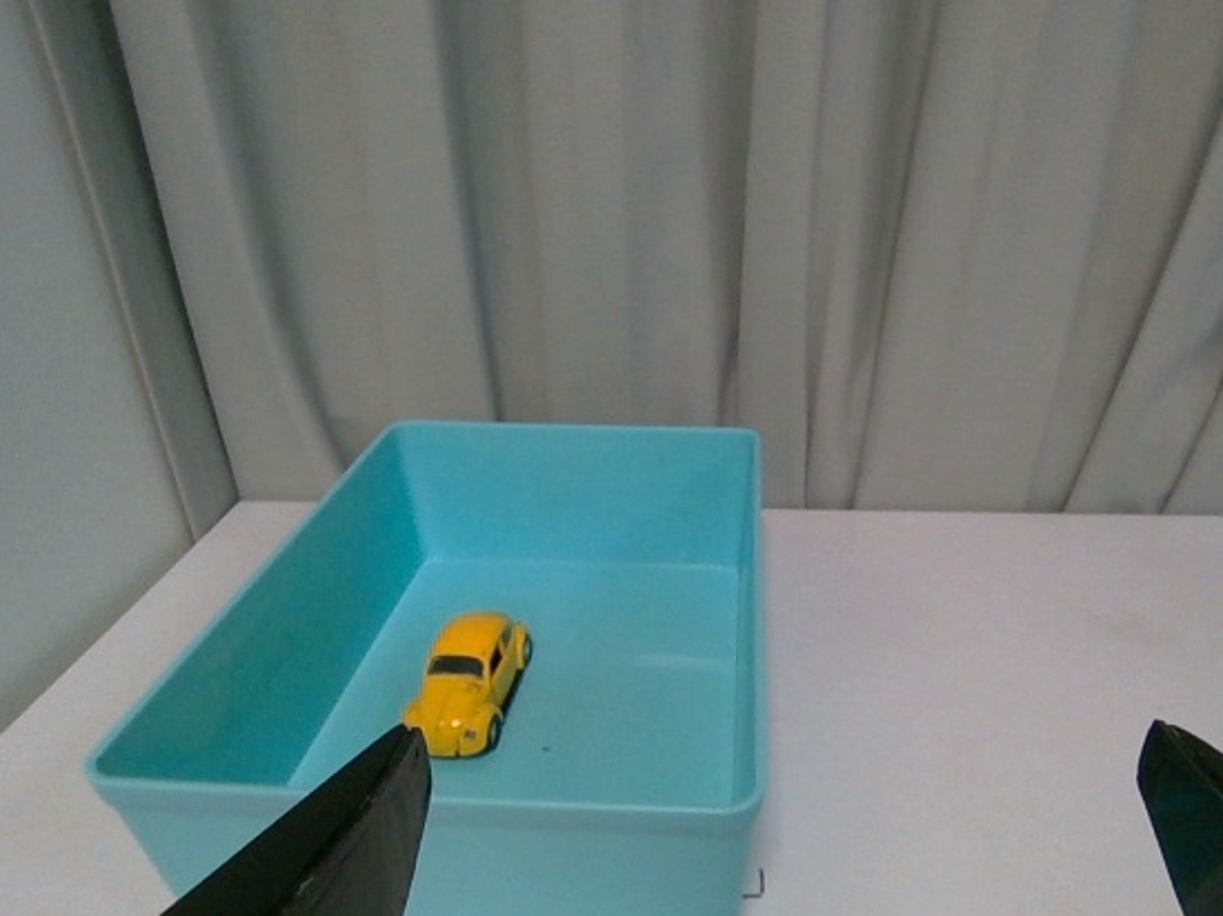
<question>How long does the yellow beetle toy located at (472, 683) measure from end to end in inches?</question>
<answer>3.2 in.</answer>
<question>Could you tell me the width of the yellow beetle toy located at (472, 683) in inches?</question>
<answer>1.8 in.</answer>
